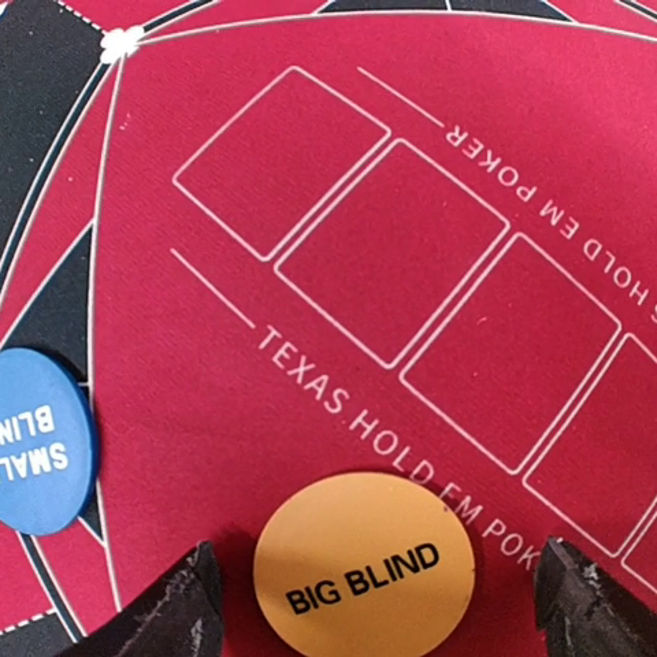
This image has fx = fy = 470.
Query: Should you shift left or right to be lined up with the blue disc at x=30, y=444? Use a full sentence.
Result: With the gripper as reference, the blue disc at x=30, y=444 sits to the left.
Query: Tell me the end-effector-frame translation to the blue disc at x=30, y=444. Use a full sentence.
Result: The hand-frame displacement from the fingertips to the blue disc at x=30, y=444 is 0.088 m left, 0.022 m up and 0.010 m forward.
